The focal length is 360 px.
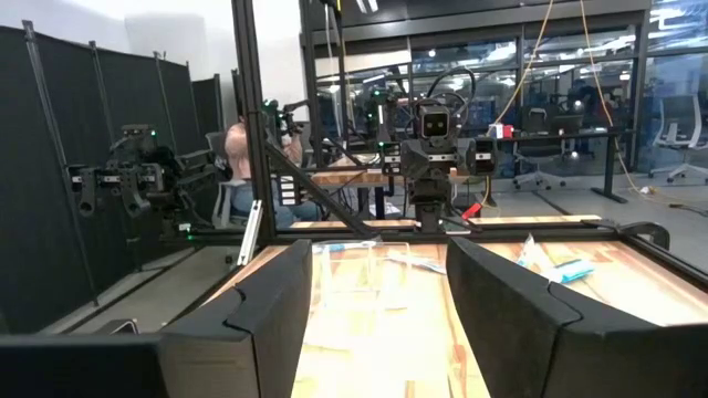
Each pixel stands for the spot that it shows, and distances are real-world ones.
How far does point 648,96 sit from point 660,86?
5.44 inches

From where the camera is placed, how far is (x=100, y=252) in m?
2.508

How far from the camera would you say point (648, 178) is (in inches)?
156.42

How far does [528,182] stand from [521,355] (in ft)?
15.699

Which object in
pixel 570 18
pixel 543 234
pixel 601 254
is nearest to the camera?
pixel 601 254

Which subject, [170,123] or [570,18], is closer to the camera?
[170,123]

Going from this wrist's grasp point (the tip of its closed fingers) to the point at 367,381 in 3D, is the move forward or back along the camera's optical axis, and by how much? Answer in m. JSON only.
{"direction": "forward", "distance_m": 0.263}

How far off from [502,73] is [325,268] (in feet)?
13.338

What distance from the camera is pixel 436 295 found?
54.1cm

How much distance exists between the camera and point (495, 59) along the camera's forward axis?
401.9 centimetres

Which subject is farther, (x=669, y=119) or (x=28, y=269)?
(x=669, y=119)

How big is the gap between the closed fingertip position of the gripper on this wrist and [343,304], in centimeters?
44.9

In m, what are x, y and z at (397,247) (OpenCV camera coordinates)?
(0.094, 0.104, 0.751)

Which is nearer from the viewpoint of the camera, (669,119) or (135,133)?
(135,133)

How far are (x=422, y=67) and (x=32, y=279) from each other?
12.996ft

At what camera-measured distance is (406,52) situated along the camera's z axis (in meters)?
4.218

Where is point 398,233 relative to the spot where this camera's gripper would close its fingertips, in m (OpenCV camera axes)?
(0.089, 0.060, 0.665)

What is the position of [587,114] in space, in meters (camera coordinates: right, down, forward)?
(2.565, -0.898, 3.891)

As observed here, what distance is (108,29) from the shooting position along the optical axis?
338.2 centimetres

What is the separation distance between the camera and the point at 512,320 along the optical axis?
73 mm

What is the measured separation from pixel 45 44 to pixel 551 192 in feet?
16.007

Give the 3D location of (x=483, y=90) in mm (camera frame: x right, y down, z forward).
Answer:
(1502, -1218, 4099)

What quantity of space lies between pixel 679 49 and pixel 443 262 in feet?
15.459

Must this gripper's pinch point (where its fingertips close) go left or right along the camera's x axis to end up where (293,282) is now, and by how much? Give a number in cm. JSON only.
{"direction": "left", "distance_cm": 2.4}

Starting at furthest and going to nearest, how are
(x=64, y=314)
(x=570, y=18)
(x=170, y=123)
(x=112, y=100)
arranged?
(x=570, y=18) > (x=170, y=123) > (x=112, y=100) > (x=64, y=314)

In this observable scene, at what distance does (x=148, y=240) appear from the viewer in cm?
298.8

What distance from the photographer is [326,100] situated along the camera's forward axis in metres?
3.191
